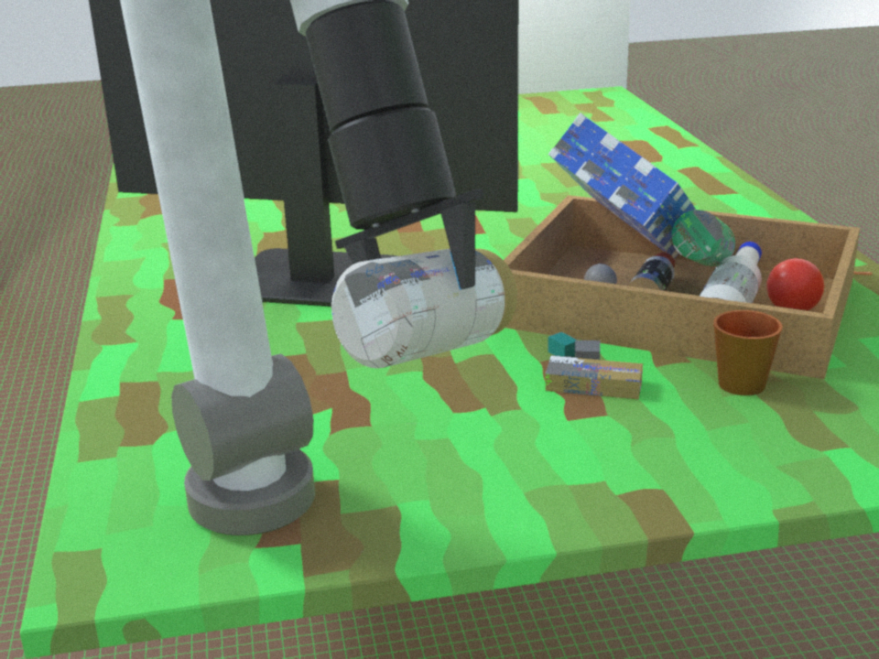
What distance separates the jar at [702, 238] from the camera?
1. 1.4 m
2. 0.7 m
1
What distance separates point [667, 247] from the camera?
1. 0.7 m
2. 3.1 m
3. 1.5 m
3
What distance separates point [285, 270] from the camera?
1. 3.1 m
2. 1.6 m
2
What distance separates point [238, 46] from the camera?
1. 1.5 m
2. 0.7 m
3. 2.9 m
1
What distance separates the box at [622, 181] from the camera?
1. 4.9 m
2. 1.4 m
3. 2.6 m
2
What distance separates point [531, 488] from the camera?
1. 1.6 m
2. 0.8 m
3. 1.1 m
4. 2.3 m
3
Quick one: the cup at [745, 354] nearer the lens than point [269, 203]?
1. No
2. Yes
2
